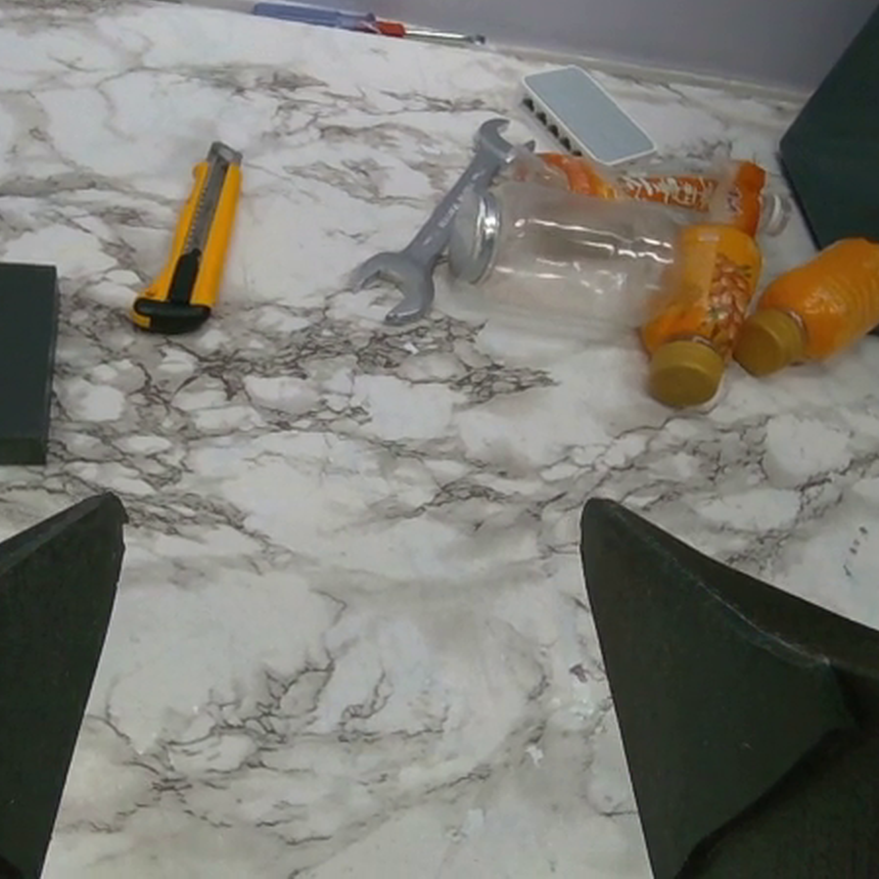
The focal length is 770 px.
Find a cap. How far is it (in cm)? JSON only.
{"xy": [768, 341], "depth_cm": 48.2}
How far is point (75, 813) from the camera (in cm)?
28.8
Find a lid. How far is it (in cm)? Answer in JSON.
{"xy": [686, 369], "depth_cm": 44.3}
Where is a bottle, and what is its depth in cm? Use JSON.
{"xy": [821, 306], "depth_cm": 48.3}
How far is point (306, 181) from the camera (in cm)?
49.4
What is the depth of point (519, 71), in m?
0.625
